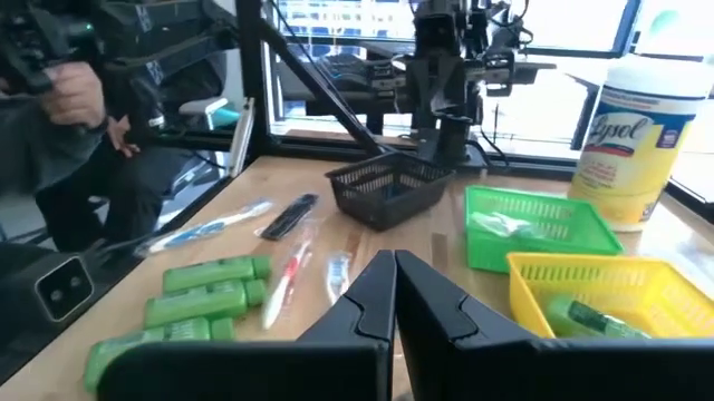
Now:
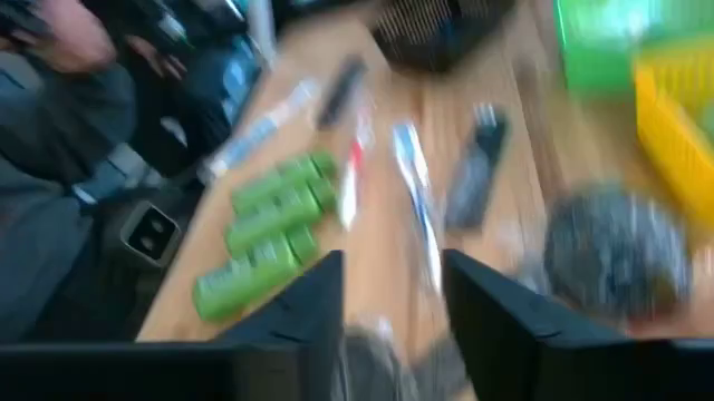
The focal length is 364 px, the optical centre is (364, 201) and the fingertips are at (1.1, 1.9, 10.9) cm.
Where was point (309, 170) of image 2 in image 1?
[247, 269]
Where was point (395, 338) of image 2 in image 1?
out of view
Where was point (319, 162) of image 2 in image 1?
[258, 264]
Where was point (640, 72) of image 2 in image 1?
[514, 263]
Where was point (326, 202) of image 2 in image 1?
[254, 299]
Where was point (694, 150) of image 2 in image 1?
[539, 319]
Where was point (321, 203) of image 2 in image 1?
[250, 299]
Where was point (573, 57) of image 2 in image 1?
[473, 238]
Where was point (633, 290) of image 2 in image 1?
out of view
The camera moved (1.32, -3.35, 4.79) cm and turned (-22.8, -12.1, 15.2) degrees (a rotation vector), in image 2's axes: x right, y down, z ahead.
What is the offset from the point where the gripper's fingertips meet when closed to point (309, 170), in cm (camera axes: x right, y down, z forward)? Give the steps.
In image 1: (247, 269)
Lens distortion: small
Without the rotation = (247, 269) rotated by (22.8, 12.1, -15.2) degrees = (330, 141)
Parallax in y = 141 − 170 = -29 px
Pixels from centre = 141 − 201 = -60 px
Depth = (focal length × move down − pixels from centre × move ahead) / parallax = (364 × (-3.35) − (-60) × 4.79) / (-29) = (-1219.4 − (-287.4)) / (-29) = -932 / (-29) = 32.1 cm
Right of the camera = (x − centre x) × depth / focal length = (309 − 364) × 32.1 / 364 = -4.9 cm
Down from the camera = (y − centre y) × depth / focal length = (170 − 201) × 32.1 / 364 = -2.7 cm
From the fingertips = (right, down, depth) − fingertips = (-4.9, -2.7, 32.1) − (1.1, 1.9, 10.9) = (-6.0, -4.6, 21.2) cm
Would the fingertips close on that exact spot? no
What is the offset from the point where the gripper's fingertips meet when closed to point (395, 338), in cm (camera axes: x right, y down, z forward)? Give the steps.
In image 1: out of view, so can't triangulate
Depth ≈ 22.4 cm
Right of the camera = (x − centre x) × depth / focal length = (395 − 364) × 22.4 / 364 = 1.9 cm
Down from the camera = (y − centre y) × depth / focal length = (338 − 201) × 22.4 / 364 = 8.4 cm
From the fingertips = (right, down, depth) − fingertips = (1.9, 8.4, 22.4) − (1.1, 1.9, 10.9) = (0.8, 6.5, 11.5) cm
Would the fingertips close on that exact spot? no
